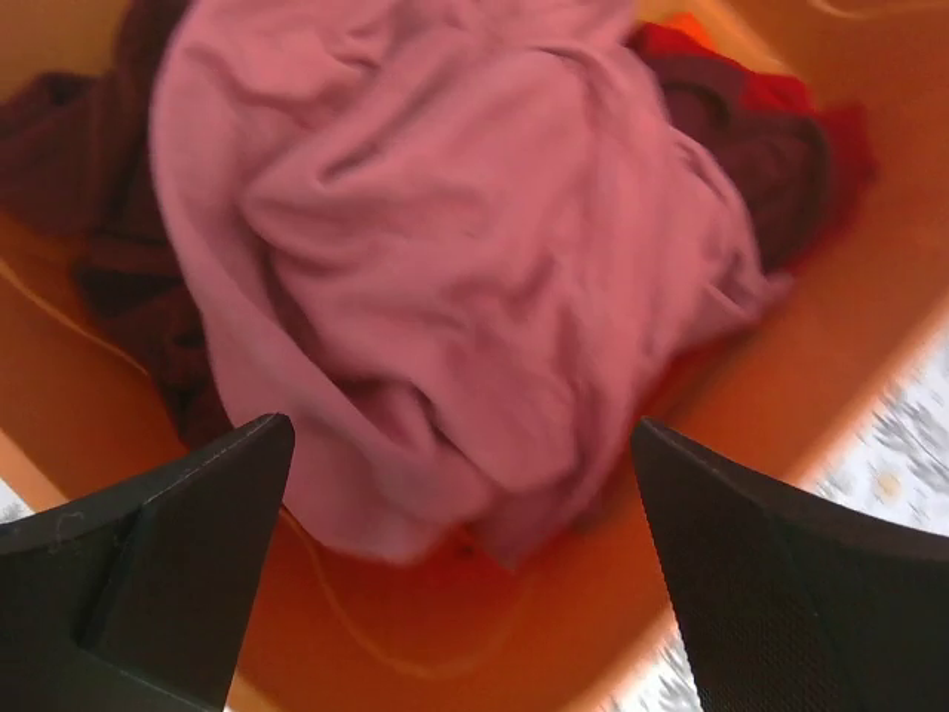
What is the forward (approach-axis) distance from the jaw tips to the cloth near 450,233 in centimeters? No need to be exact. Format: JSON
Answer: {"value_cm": 6}
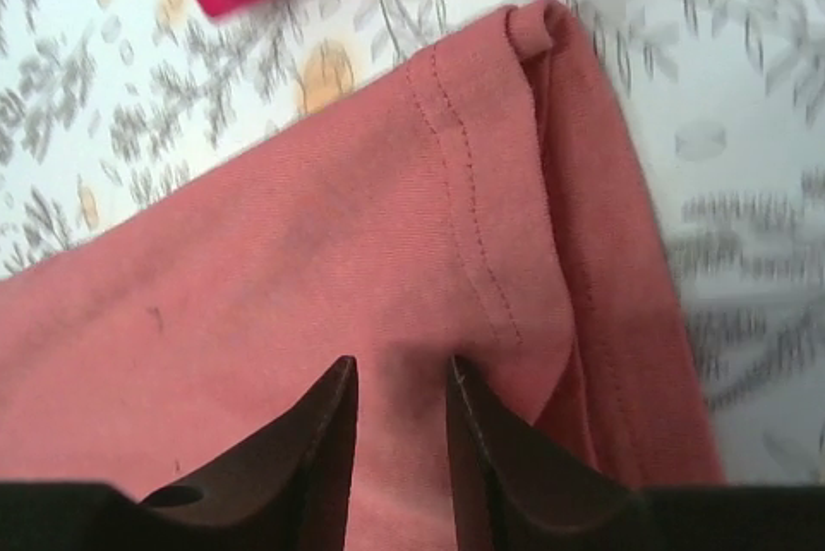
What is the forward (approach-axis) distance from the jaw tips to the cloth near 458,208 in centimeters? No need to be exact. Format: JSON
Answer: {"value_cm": 2}
